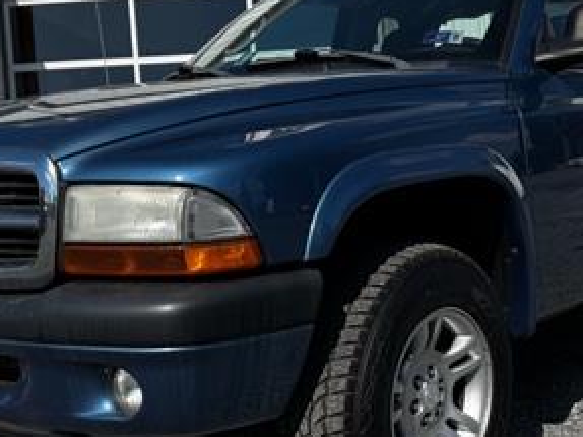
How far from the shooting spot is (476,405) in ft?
8.95

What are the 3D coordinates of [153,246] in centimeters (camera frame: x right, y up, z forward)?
(-30, -6, 216)

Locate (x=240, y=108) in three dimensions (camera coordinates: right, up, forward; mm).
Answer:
(-120, 262, 2385)

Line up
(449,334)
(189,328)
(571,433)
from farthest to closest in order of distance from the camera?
(571,433)
(449,334)
(189,328)

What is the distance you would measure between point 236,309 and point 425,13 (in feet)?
5.34

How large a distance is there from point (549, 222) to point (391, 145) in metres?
0.75

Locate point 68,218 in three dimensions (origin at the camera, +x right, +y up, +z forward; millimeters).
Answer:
(-488, 0, 2214)

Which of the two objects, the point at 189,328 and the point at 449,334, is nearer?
the point at 189,328

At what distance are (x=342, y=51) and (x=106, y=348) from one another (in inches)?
59.6

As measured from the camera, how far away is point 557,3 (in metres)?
3.37

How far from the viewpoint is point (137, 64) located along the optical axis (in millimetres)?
9425

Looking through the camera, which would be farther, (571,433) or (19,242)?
(571,433)

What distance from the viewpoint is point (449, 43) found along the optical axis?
3198 mm

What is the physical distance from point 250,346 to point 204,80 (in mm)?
1162

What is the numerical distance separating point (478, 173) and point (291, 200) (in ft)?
2.29

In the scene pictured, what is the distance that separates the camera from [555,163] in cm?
301

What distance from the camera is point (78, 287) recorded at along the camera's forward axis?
7.27 ft

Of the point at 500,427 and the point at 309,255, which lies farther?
the point at 500,427

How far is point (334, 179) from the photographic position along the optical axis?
2315 millimetres

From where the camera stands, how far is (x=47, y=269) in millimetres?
2243

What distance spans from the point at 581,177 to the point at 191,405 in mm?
1608

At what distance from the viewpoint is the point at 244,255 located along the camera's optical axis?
2.16 meters

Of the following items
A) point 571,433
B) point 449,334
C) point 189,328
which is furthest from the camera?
point 571,433
